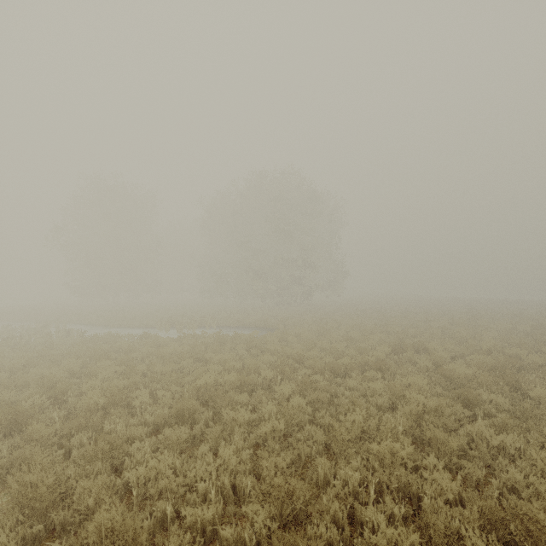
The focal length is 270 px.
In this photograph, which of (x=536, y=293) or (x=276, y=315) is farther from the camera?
(x=536, y=293)

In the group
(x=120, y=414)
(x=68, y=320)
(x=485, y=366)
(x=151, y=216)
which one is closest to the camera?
(x=120, y=414)

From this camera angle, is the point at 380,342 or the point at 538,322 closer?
the point at 380,342

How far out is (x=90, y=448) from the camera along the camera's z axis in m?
4.77

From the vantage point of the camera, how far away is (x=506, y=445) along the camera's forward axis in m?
5.10

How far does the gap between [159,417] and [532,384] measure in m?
10.3

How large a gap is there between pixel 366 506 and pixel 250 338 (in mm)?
10357

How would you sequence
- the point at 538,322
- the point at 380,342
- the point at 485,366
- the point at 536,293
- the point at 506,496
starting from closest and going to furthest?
1. the point at 506,496
2. the point at 485,366
3. the point at 380,342
4. the point at 538,322
5. the point at 536,293

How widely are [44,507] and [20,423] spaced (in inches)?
135

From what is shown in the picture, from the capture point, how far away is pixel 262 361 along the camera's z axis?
1045 centimetres

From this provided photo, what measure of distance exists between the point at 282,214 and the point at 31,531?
28.8m

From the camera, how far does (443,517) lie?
11.4ft

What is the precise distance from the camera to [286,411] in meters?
6.01

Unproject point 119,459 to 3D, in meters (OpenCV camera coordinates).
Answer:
(-2.77, 3.36, 4.91)

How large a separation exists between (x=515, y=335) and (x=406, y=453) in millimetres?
15440

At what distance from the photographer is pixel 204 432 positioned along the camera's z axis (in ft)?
19.6

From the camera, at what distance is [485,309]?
27.5 metres

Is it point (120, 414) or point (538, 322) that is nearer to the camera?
point (120, 414)

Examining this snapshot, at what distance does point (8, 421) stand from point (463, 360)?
1413cm

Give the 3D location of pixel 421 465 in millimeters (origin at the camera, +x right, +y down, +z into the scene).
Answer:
(2465, 3204, 4547)

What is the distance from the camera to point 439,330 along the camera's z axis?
15641mm
